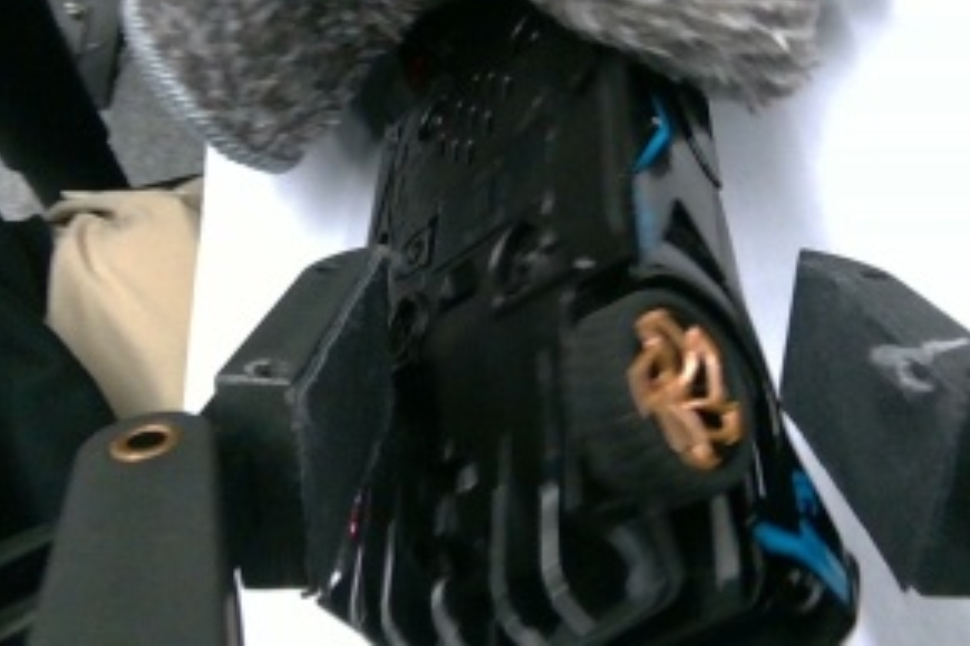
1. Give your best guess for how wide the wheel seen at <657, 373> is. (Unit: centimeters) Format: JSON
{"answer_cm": 2.0}
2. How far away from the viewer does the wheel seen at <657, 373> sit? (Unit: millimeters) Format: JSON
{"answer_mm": 76}
